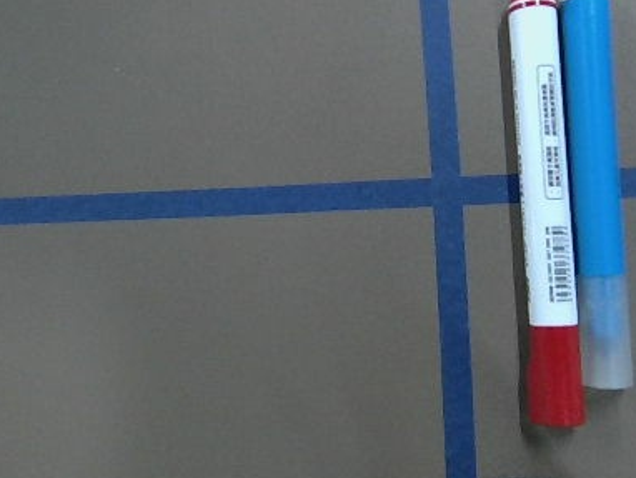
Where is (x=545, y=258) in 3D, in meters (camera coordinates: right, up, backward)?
(0.073, -0.006, -0.247)

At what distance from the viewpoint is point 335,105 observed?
0.896ft

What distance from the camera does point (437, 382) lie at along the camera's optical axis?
0.862ft

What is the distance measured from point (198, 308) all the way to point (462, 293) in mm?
92

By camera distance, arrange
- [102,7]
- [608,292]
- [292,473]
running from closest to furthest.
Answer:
1. [608,292]
2. [292,473]
3. [102,7]

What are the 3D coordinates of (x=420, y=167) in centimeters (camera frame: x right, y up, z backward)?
(3.6, 2.5, -26.8)

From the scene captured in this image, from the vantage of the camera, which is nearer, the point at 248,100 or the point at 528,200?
the point at 528,200

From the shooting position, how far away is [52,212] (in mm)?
285

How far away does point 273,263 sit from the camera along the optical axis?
272 millimetres

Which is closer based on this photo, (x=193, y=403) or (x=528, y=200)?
(x=528, y=200)

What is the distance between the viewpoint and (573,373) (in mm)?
246

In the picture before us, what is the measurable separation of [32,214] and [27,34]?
70mm

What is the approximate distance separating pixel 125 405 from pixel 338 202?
4.11 inches

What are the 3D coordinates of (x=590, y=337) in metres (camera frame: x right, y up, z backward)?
(0.087, -0.031, -0.249)

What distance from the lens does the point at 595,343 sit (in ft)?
0.815

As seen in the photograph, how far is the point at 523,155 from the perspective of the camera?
0.830 feet

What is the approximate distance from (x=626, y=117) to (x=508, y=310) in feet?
0.252

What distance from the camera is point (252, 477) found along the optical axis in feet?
0.881

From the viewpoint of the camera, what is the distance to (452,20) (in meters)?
0.269

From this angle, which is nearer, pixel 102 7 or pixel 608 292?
pixel 608 292

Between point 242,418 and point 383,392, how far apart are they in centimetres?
5.0

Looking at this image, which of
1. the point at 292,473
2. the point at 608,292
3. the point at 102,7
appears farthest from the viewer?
the point at 102,7

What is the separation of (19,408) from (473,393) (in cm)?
16.2
